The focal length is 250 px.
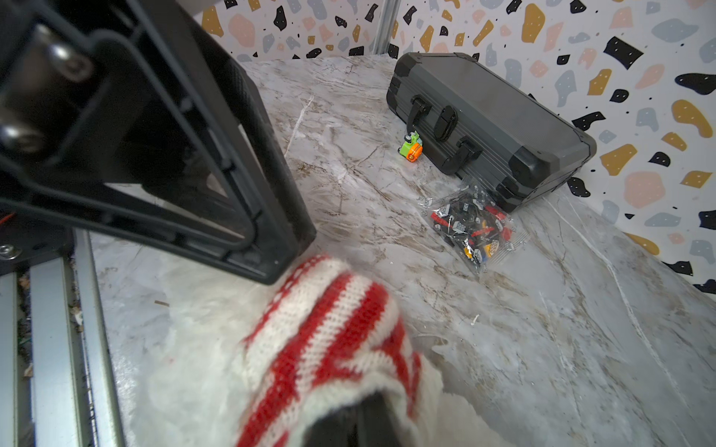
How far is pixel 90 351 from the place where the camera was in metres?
0.200

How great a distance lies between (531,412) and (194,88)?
13.55 inches

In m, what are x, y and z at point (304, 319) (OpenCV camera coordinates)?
(-0.015, 0.029, 0.078)

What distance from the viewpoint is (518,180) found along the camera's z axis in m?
0.357

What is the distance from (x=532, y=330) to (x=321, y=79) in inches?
22.28

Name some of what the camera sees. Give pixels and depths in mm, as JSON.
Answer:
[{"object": "shut grey case", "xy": [492, 120], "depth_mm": 381}, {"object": "red-and-white striped knitted sweater", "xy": [329, 329], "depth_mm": 76}]

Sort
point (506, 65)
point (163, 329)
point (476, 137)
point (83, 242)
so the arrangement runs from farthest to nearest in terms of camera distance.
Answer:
point (506, 65) > point (476, 137) > point (83, 242) > point (163, 329)

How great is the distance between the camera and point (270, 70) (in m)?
0.535

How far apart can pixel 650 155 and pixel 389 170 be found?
456 mm

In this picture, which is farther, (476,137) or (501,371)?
(476,137)

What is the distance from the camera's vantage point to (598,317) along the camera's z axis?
328 mm

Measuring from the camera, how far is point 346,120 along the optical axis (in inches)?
18.90

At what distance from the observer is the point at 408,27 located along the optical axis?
0.703 meters

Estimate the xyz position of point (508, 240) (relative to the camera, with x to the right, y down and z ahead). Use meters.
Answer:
(0.222, 0.027, 0.357)

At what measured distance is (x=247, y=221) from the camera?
0.238 ft

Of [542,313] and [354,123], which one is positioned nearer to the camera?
[542,313]

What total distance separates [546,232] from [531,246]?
0.177 feet

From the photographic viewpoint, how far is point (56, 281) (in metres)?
0.222
